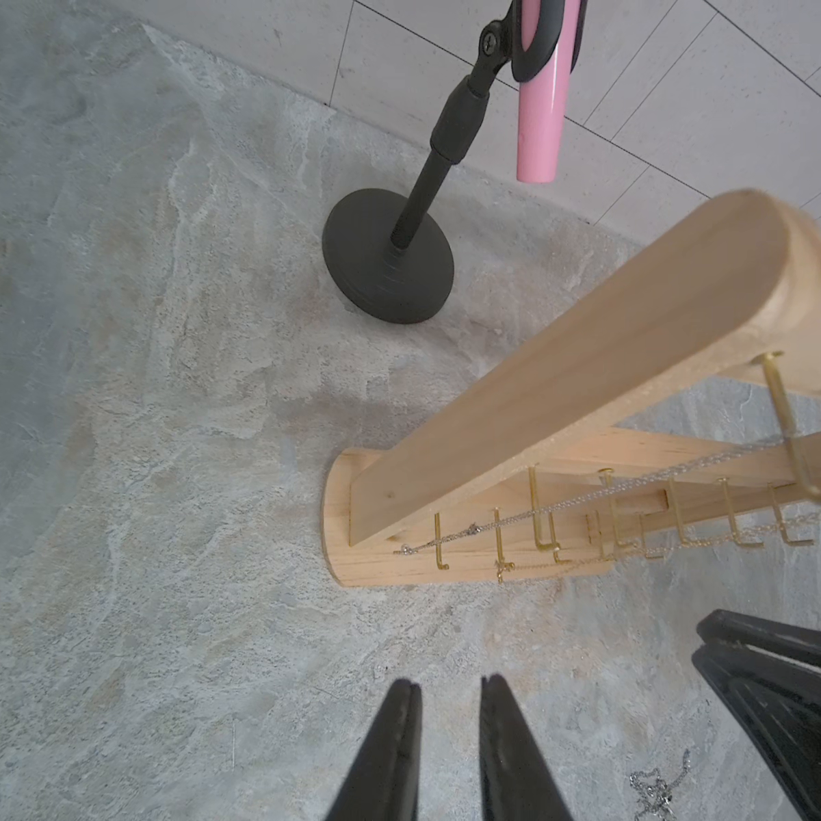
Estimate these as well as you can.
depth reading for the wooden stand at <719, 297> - 8.2 cm
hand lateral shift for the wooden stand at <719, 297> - 4.8 cm to the right
